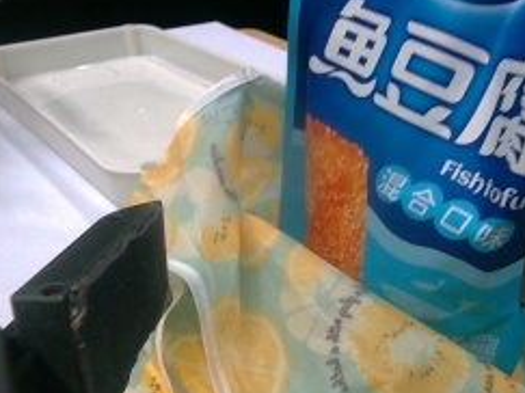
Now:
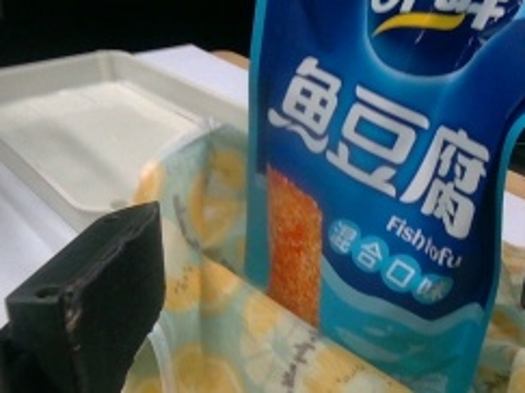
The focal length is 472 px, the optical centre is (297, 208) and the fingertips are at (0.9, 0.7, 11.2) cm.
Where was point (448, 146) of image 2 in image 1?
[512, 79]
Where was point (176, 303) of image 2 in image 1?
[214, 254]
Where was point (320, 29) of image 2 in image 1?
out of view
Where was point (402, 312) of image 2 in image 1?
[457, 262]
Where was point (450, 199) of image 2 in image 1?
[515, 134]
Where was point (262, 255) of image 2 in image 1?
[300, 214]
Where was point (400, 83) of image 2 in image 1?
[458, 14]
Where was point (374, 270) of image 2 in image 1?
[426, 218]
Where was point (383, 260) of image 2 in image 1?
[436, 206]
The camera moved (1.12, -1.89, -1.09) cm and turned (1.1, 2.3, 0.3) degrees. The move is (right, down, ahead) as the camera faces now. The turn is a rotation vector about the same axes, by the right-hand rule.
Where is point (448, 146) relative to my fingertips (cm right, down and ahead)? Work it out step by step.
Match in image 1: (512, 79)
Lens distortion: small
Corrected for the turn = (512, 79) rotated by (-1.1, -2.3, -0.3) degrees = (488, 90)
Shift in y = 90 - 146 = -56 px
Pixels from centre = 90 - 208 = -118 px
Depth = (focal length * move down - pixels from centre * move ahead) / shift = (472 * (-1.89) - (-118) * (-1.09)) / (-56) = (-892.08 - 128.62) / (-56) = -1020.7 / (-56) = 18.2 cm
Right of the camera = (x - centre x) * depth / focal length = (448 - 297) * 18.2 / 472 = 5.8 cm
Down from the camera = (y - centre y) * depth / focal length = (146 - 208) * 18.2 / 472 = -2.4 cm
Offset = (right, down, depth) - fingertips = (5.8, -2.4, 18.2) - (0.9, 0.7, 11.2) = (4.9, -3.1, 7.0) cm
Between the fingers? no
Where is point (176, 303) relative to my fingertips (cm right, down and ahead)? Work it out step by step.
Match in image 1: (214, 254)
Lens distortion: small
Corrected for the turn = (214, 254) rotated by (-1.1, -2.3, -0.3) degrees = (194, 264)
Shift in y = 264 - 303 = -39 px
Pixels from centre = 264 - 208 = 56 px
Depth = (focal length * move down - pixels from centre * move ahead) / shift = (472 * (-1.89) - 56 * (-1.09)) / (-39) = (-892.08 - (-61.04)) / (-39) = -831.04 / (-39) = 21.3 cm
Right of the camera = (x - centre x) * depth / focal length = (176 - 297) * 21.3 / 472 = -5.5 cm
Down from the camera = (y - centre y) * depth / focal length = (303 - 208) * 21.3 / 472 = 4.3 cm
Offset = (right, down, depth) - fingertips = (-5.5, 4.3, 21.3) - (0.9, 0.7, 11.2) = (-6.4, 3.6, 10.1) cm
Between the fingers? no
